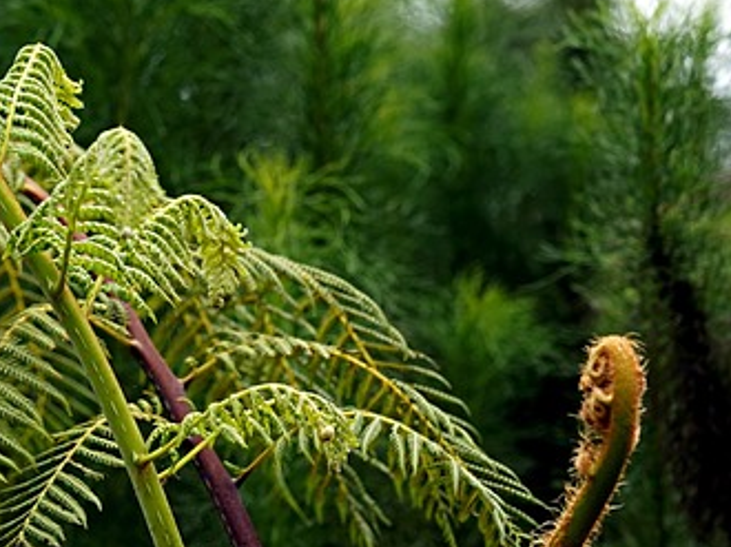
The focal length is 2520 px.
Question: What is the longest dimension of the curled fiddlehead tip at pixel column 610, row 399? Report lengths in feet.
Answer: The estimated length of the curled fiddlehead tip at pixel column 610, row 399 is 0.4 feet.

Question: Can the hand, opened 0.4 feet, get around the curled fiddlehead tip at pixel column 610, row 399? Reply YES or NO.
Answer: YES.

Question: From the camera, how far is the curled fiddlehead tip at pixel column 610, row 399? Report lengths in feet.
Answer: From the viewpoint of this photo, the curled fiddlehead tip at pixel column 610, row 399 is 7.1 feet away.

